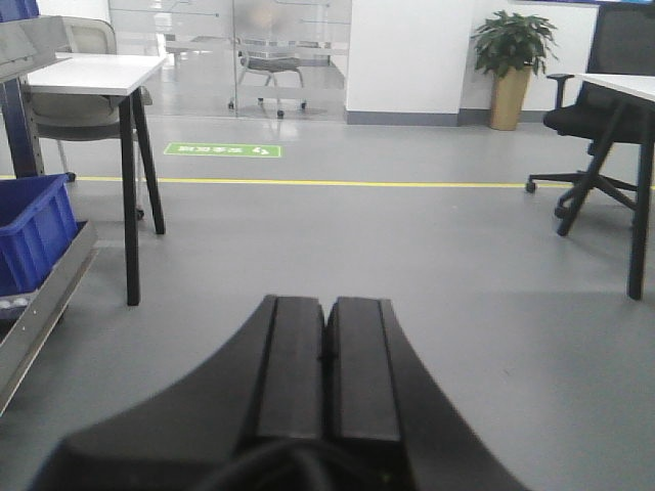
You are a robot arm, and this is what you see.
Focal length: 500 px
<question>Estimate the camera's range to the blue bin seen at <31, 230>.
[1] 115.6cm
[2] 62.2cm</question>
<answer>[1]</answer>
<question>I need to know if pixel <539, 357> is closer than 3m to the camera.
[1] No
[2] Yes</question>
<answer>[2]</answer>
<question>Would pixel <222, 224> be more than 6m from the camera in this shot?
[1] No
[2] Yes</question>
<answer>[1]</answer>
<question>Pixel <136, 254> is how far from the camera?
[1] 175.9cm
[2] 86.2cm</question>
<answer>[1]</answer>
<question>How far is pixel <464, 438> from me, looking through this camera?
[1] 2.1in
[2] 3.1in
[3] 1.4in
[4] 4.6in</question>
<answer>[2]</answer>
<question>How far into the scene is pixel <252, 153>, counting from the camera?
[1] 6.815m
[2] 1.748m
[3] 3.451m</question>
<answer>[3]</answer>
